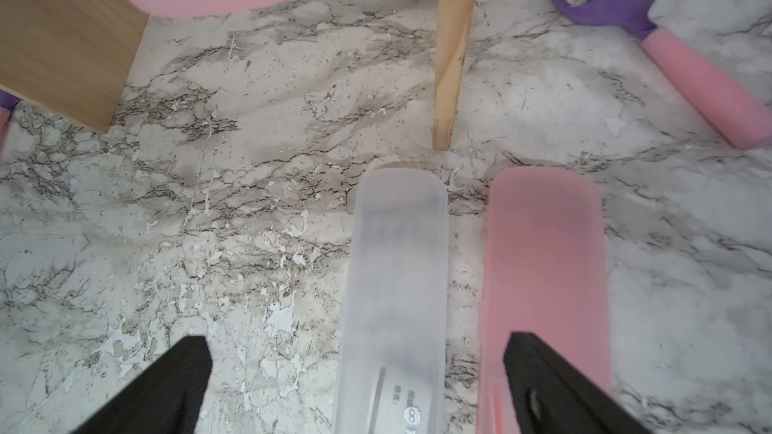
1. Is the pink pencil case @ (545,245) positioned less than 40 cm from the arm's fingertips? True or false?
True
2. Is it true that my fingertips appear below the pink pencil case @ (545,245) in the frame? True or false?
True
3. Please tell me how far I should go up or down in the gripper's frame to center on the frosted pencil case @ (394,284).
10.0 cm down
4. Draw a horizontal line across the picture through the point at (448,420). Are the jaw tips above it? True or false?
True
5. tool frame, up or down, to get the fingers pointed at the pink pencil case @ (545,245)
Down
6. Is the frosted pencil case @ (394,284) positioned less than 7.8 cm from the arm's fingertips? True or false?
False
